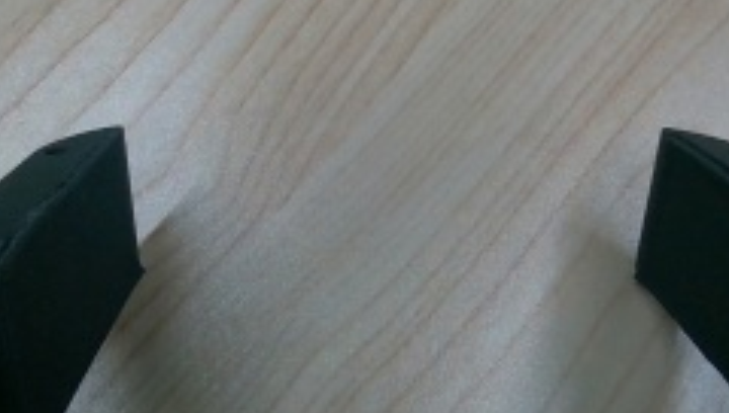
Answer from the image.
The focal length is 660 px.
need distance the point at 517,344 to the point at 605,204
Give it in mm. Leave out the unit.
28
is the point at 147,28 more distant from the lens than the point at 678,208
Yes
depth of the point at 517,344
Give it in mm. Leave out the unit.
100
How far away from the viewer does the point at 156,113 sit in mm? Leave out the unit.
112
